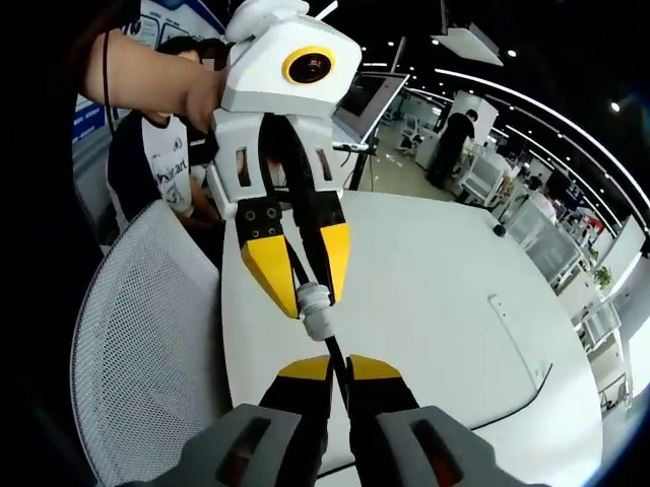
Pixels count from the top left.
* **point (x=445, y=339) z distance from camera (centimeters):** 33.5
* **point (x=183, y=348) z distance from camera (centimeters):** 20.6
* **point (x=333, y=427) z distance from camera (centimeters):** 20.5
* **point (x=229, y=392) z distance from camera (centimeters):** 22.8
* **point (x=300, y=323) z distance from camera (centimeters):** 30.7
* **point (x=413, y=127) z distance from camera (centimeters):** 396.5
